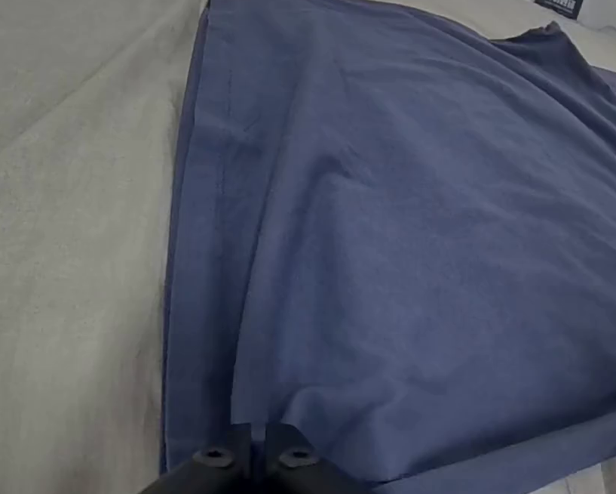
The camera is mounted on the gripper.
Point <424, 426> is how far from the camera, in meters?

0.135 meters

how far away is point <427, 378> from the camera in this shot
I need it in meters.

0.148 meters

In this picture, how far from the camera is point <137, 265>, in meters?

0.157 meters

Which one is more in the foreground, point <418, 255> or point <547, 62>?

point <418, 255>

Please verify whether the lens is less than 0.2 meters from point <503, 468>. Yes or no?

yes

